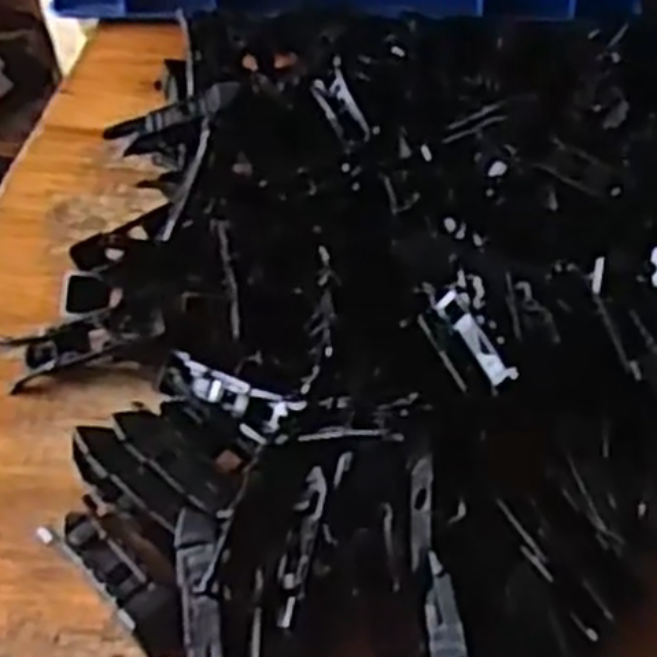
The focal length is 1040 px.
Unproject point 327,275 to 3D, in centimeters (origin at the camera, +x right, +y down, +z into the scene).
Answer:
(0.0, -2.1, 40.0)

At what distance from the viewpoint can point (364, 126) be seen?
47.1 cm

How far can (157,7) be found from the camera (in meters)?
0.568

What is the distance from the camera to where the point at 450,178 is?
438 mm

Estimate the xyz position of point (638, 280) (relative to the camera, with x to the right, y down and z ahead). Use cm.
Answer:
(11.6, -1.8, 38.1)

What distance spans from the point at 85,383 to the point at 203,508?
3.62 inches

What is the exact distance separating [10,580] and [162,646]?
6.5 centimetres

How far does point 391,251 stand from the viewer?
0.408 metres

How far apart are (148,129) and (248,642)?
23.4 centimetres

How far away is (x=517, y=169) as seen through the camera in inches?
17.43

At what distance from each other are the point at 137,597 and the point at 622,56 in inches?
13.08

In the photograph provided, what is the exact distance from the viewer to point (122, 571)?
0.354m

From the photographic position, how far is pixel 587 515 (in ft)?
1.149

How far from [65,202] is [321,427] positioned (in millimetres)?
193

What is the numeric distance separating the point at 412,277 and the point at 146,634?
15.6cm

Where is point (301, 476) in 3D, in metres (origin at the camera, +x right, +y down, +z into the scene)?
(-0.008, 0.049, 0.357)

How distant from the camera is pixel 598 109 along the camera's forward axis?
1.543 feet

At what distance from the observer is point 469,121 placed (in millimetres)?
460
